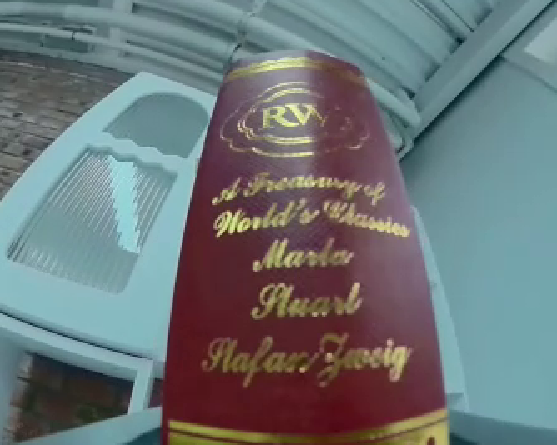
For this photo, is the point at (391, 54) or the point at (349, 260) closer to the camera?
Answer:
the point at (349, 260)
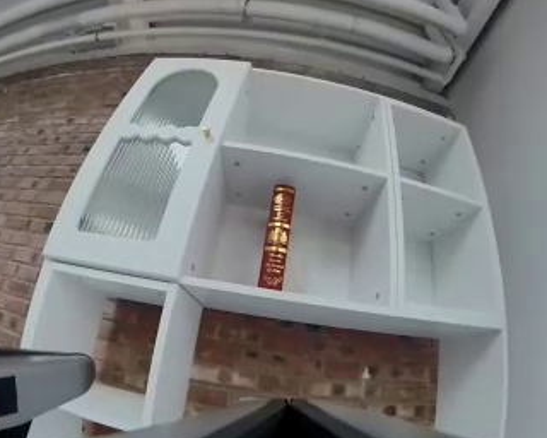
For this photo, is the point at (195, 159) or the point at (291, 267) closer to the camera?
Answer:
the point at (195, 159)
